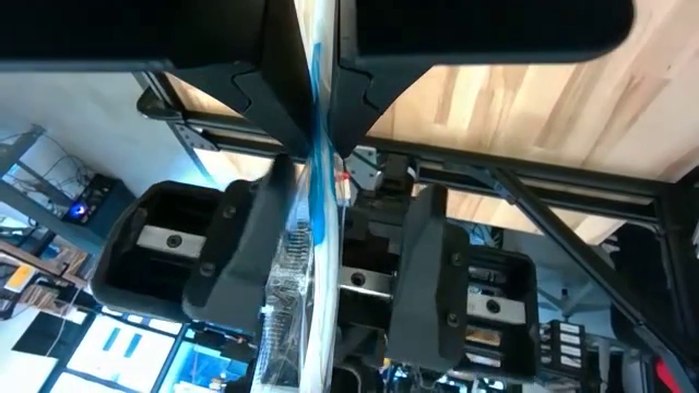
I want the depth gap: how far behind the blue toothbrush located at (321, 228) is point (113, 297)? about 46 millimetres
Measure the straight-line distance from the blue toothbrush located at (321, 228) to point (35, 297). about 4003 millimetres
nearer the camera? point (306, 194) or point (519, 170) point (306, 194)
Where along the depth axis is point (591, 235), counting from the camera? about 575 millimetres
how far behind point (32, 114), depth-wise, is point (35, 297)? about 616 millimetres
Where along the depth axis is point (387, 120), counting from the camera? about 490 millimetres
